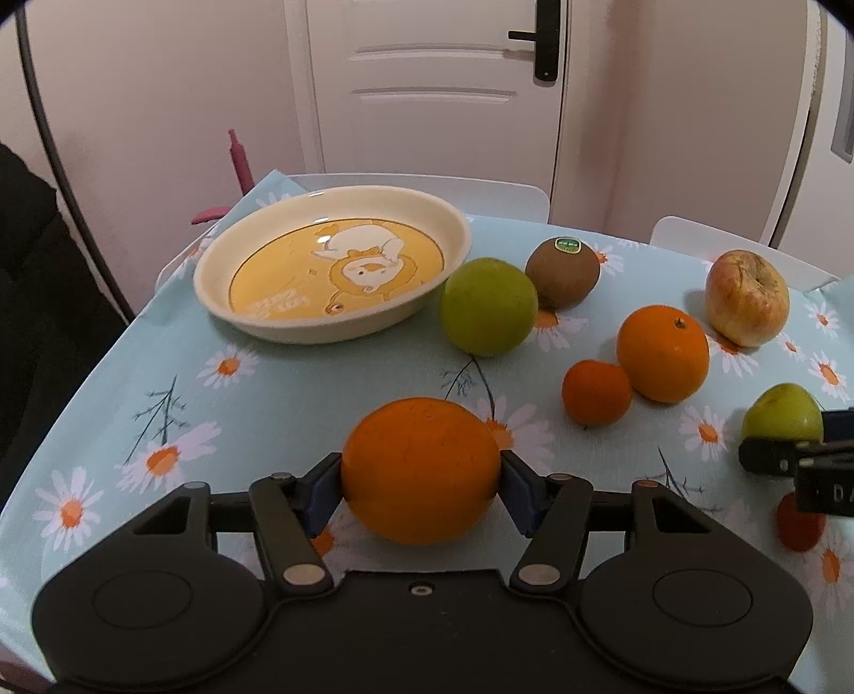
> Does the small mandarin at <595, 392> or the kiwi at <562, 274> sit farther from the camera?
the kiwi
> check: width of the green apple at <489, 305> < 7 centimetres? (Y/N)
Y
> how far the kiwi at <562, 274> from the small mandarin at <595, 392>
~9.8 centimetres
